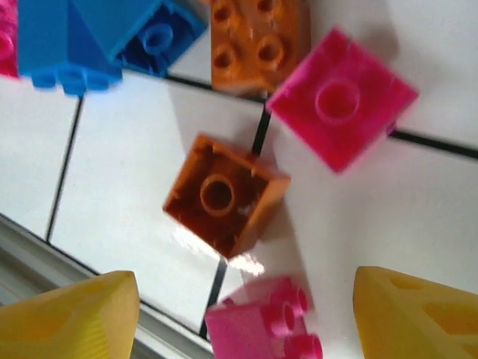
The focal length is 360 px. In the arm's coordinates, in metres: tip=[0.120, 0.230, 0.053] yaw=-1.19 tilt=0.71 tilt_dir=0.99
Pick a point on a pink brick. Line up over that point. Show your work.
Pink brick: at (263, 334)
Going straight down, the gripper lands at: (294, 259)
Gap right in the image ≈ -0.002 m
Gap up in the image ≈ -0.018 m
Image right, in the arm's axes = (cos(yaw), sin(yaw)) = (cos(-1.19), sin(-1.19)) = (0.372, -0.928)
Image up, in the arm's axes = (-sin(yaw), cos(yaw)) = (0.928, 0.372)
Move = gap right × image right + gap up × image up = -0.002 × (0.372, -0.928) + (-0.018) × (0.928, 0.372) = (-0.017, -0.005) m
New position = tip + move = (0.120, 0.230) + (-0.017, -0.005) = (0.103, 0.225) m
Length of the move = √((-0.017)² + (-0.005)²) = 0.018 m
Lined up before moving (within 0.02 m)? 0.018 < 0.02, so yes
